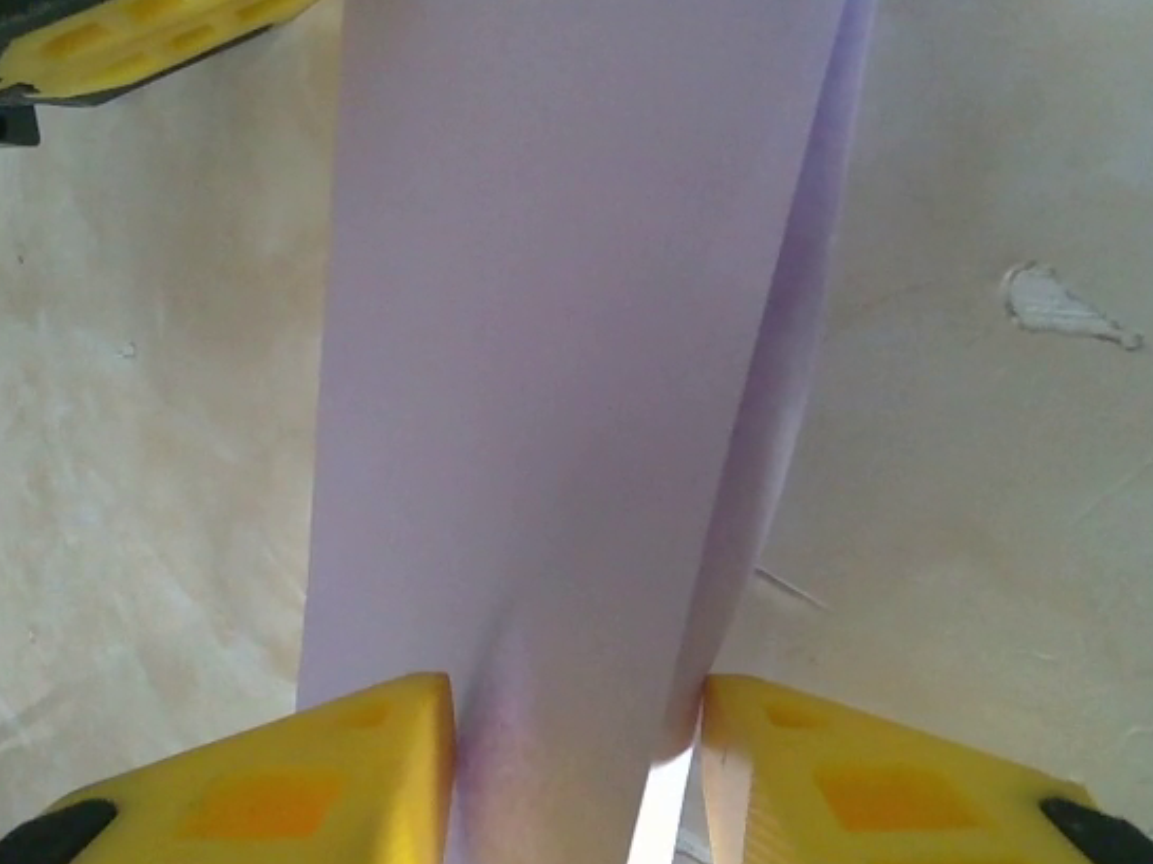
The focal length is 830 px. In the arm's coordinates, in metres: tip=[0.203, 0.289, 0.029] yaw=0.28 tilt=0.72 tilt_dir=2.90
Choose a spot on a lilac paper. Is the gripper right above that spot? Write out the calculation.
Lilac paper: pixel (586, 70)
Spot straight below the gripper: (669, 657)
Gap right in the picture ≈ -0.012 m
Gap up in the picture ≈ 0.076 m
Picture right, in the arm's axes = (cos(yaw), sin(yaw)) = (cos(0.28), sin(0.28)) = (0.961, 0.276)
Picture up, in the arm's axes = (-sin(yaw), cos(yaw)) = (-0.276, 0.961)
Move = gap right * picture right + gap up * picture up = -0.012 * (0.961, 0.276) + 0.076 * (-0.276, 0.961) = (-0.033, 0.070) m
New position = tip + move = (0.203, 0.289) + (-0.033, 0.070) = (0.170, 0.359) m
Length of the move = sqrt((-0.033)^2 + 0.070^2) = 0.077 m
Lined up (within 0.02 m)? 0.077 >= 0.02, so no
